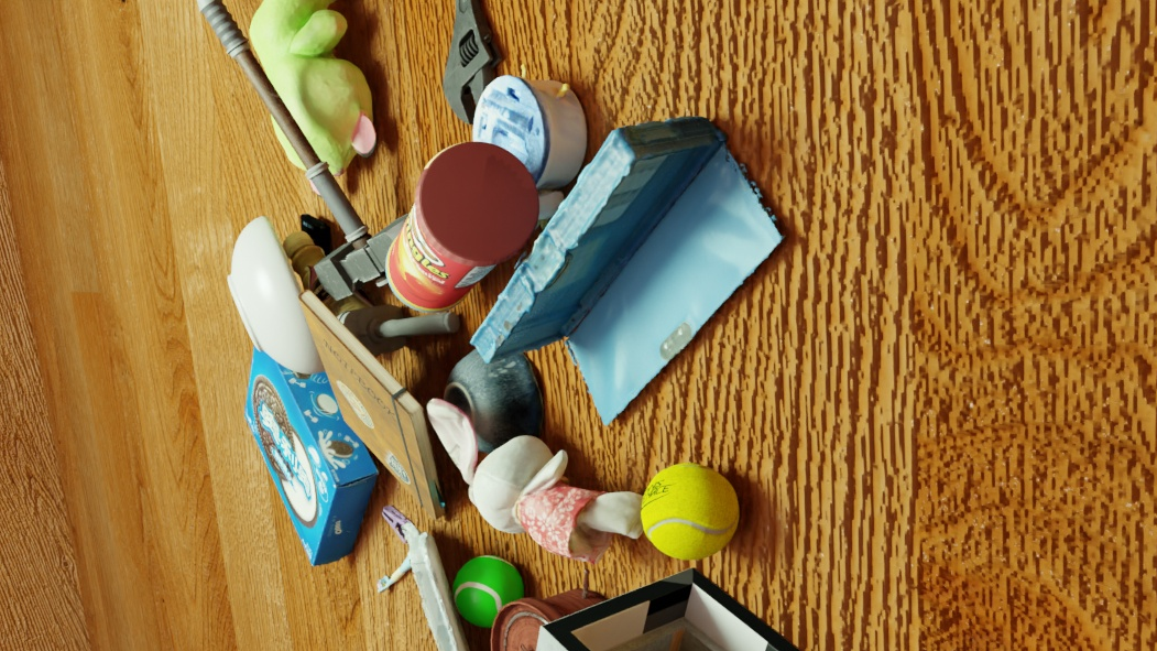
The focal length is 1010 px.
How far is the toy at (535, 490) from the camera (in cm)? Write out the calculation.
Edge pixels: (429, 422), (640, 511)
True size parallel to the image plane ≈ 18.5 cm
Apparent size = √((640 - 429)² + (511 - 422)²) = 229 px
Distance = focal length · true size / apparent size = 1010 · 18.5 / 229 = 81.6 cm
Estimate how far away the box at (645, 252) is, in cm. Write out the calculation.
Edge pixels: (707, 119), (485, 361)
True size parallel to the image plane ≈ 22.5 cm
Apparent size = √((707 - 485)² + (361 - 119)²) = 328 px
Distance = focal length · true size / apparent size = 1010 · 22.5 / 328 = 69.3 cm
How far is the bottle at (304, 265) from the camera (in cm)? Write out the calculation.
Edge pixels: (287, 235), (352, 311)
True size parallel to the image plane ≈ 10.6 cm
Apparent size = √((352 - 287)² + (311 - 235)²) = 100 px
Distance = focal length · true size / apparent size = 1010 · 10.6 / 100 = 107.1 cm
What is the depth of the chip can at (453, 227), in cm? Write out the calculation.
Edge pixels: (497, 146), (427, 312)
True size parallel to the image plane ≈ 14.1 cm
Apparent size = √((497 - 427)² + (312 - 146)²) = 180 px
Distance = focal length · true size / apparent size = 1010 · 14.1 / 180 = 79.1 cm
